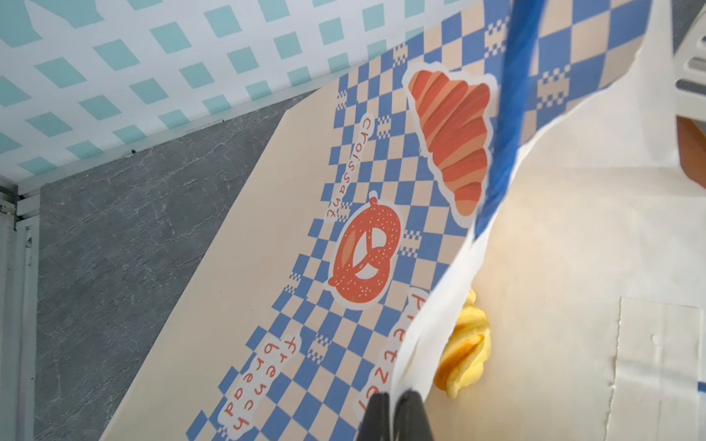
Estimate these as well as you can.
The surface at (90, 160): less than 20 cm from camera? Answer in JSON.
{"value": false}

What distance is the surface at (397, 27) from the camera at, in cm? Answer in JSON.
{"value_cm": 47.1}

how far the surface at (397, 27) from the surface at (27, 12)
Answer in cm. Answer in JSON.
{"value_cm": 39.3}

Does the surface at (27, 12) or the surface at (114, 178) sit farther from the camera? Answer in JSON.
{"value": "surface at (114, 178)"}

